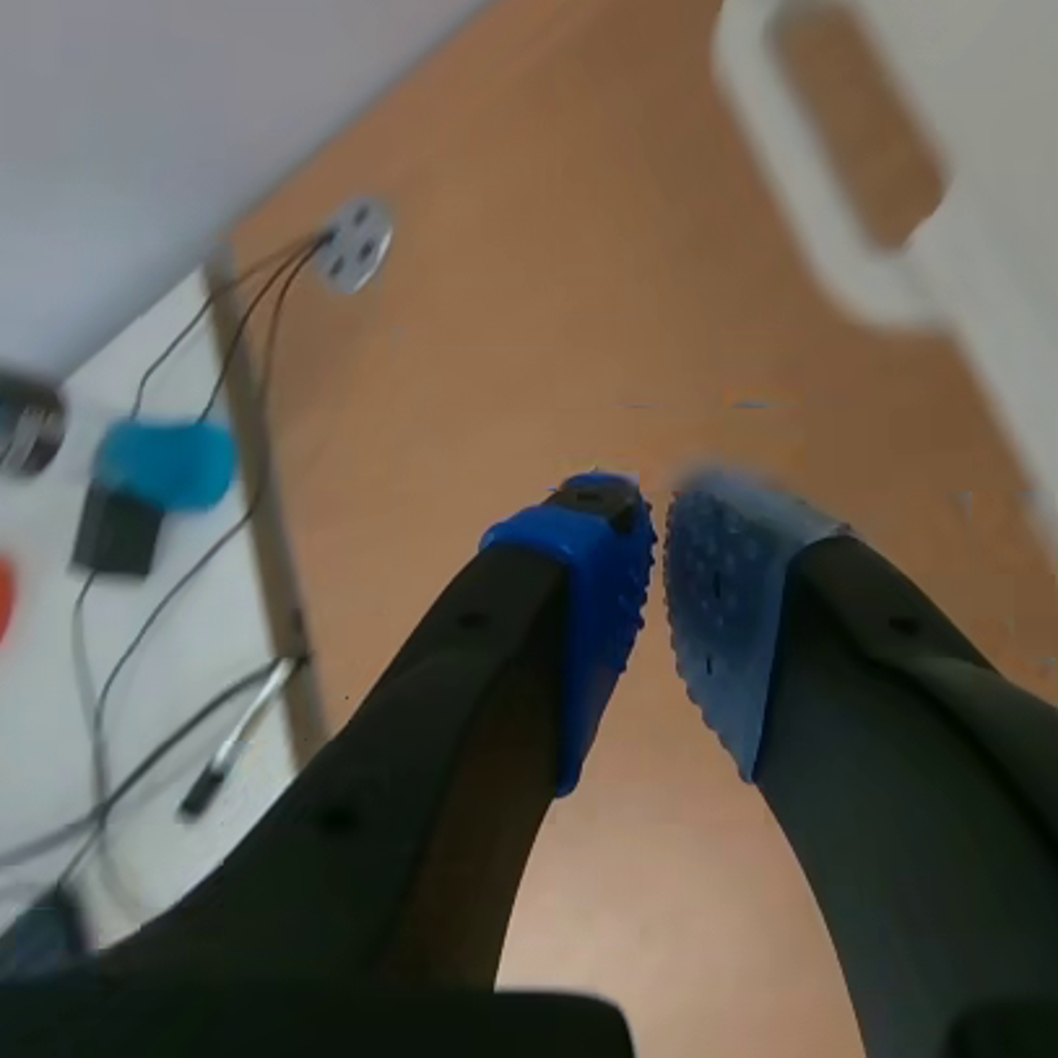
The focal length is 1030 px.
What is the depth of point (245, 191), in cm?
80.7
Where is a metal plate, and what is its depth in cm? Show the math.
Pixel: (362, 230)
Edges: (337, 288), (372, 199)
Apparent size = sqrt((372 - 337)^2 + (288 - 199)^2) = 96 px
Actual size ≈ 6.9 cm
Depth = focal length * actual size / apparent size = 1030 * 6.9 / 96 = 74.0 cm
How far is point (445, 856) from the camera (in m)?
0.07
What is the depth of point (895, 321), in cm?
50.5
